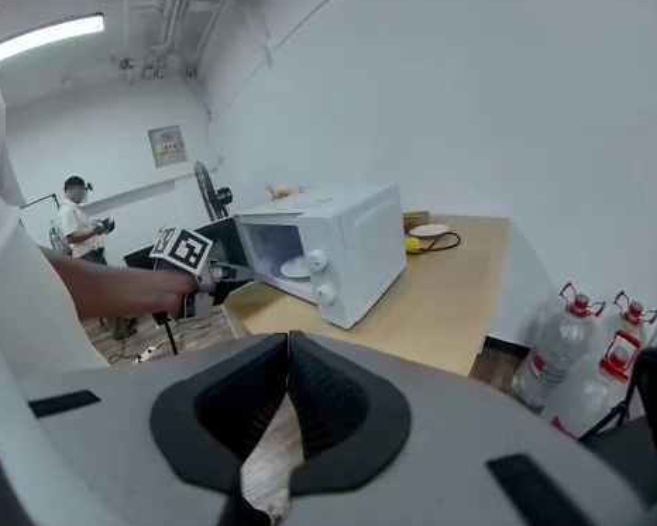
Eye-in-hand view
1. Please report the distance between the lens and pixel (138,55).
1124mm
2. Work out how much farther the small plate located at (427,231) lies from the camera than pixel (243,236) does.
155mm
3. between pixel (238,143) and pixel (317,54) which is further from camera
pixel (238,143)
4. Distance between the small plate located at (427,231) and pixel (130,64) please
3110mm
